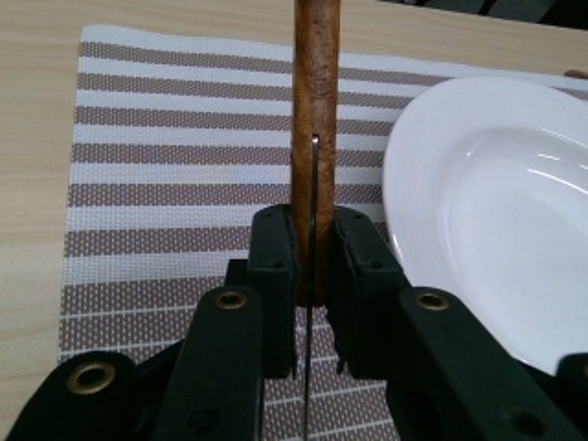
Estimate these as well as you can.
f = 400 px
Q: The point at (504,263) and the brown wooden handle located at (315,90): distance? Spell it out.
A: fifteen centimetres
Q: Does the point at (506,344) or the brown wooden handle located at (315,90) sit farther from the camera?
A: the point at (506,344)
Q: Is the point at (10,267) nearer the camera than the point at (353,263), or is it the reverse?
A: the point at (353,263)
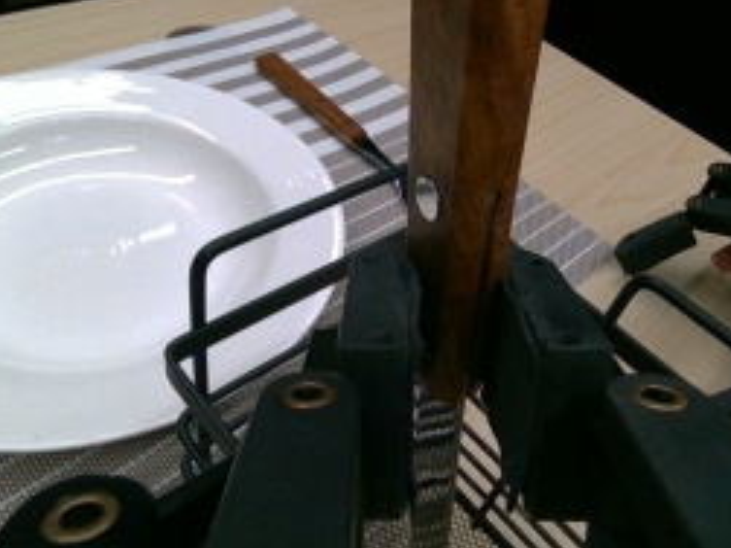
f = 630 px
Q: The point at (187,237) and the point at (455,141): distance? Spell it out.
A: twenty-four centimetres
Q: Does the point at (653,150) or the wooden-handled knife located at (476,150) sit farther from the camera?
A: the point at (653,150)
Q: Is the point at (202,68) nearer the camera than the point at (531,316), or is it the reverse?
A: the point at (531,316)
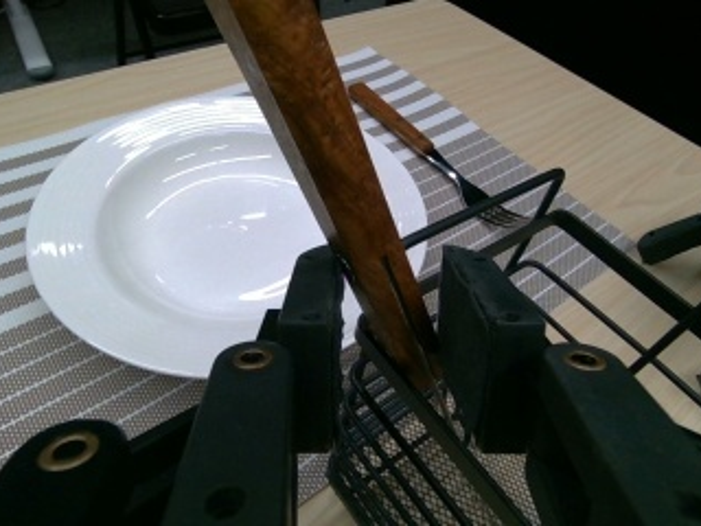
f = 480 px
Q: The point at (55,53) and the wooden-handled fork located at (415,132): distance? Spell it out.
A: one hundred sixty-seven centimetres
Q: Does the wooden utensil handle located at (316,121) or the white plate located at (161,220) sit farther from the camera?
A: the white plate
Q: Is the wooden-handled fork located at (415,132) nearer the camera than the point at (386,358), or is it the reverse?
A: the point at (386,358)
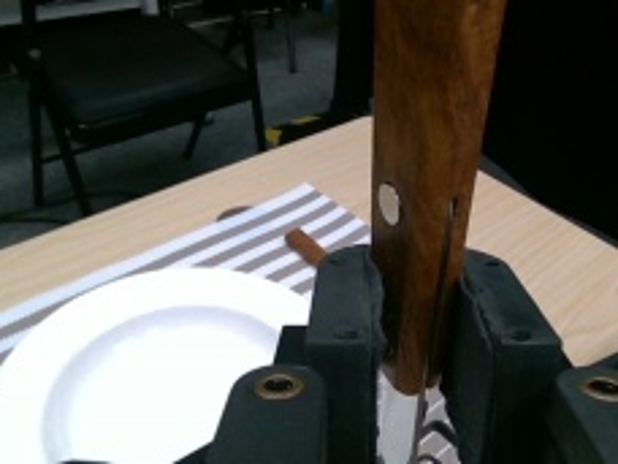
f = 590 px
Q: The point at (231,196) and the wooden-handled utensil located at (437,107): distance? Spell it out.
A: forty-nine centimetres
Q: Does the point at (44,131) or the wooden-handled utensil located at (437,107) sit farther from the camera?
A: the point at (44,131)
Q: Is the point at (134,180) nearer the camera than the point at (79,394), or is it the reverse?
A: the point at (79,394)
